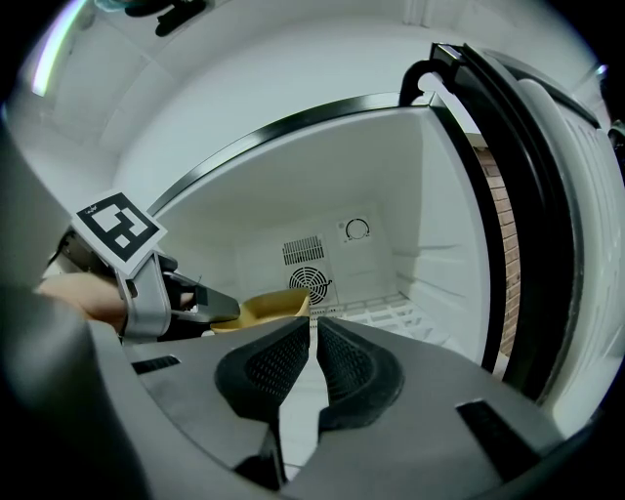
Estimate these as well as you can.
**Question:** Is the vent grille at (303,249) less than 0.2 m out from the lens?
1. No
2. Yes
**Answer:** 1. No

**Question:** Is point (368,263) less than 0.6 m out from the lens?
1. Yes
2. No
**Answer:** 1. Yes

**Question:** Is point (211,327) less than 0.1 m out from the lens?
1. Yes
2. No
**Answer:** 2. No

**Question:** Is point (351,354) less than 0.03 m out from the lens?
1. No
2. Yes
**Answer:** 1. No

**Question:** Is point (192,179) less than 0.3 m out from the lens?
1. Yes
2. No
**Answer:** 1. Yes

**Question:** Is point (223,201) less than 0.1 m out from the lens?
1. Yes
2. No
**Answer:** 2. No

